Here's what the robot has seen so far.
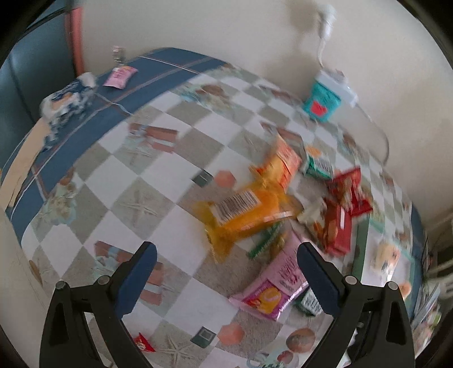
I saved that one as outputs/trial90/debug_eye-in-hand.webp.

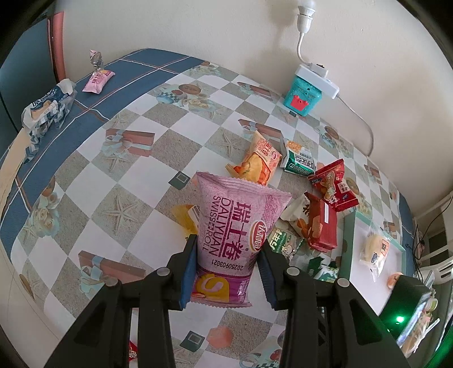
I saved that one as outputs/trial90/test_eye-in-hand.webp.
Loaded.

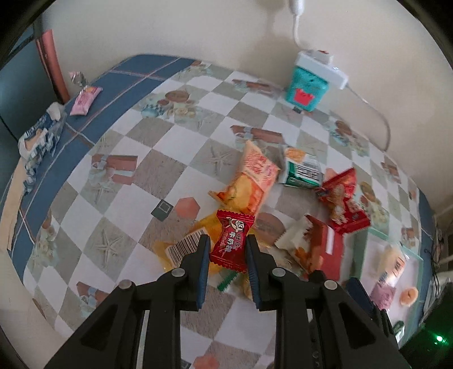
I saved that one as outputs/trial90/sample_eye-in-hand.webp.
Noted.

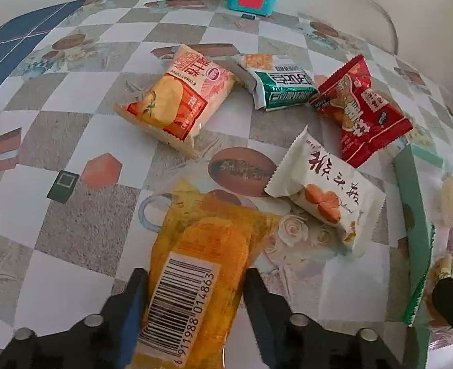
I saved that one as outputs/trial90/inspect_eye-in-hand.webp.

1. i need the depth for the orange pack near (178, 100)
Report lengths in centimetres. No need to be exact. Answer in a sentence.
The camera is 16 cm from the orange pack near (178, 100).
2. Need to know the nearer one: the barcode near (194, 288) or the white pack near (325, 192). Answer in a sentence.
The closer one is the barcode.
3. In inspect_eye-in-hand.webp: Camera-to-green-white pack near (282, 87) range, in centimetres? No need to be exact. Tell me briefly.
Looks like 19 cm.
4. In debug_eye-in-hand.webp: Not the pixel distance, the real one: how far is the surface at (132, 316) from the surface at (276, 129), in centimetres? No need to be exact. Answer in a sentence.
It comes to 38 cm.
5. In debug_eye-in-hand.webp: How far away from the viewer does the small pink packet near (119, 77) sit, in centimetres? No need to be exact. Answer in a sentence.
It's 28 cm away.
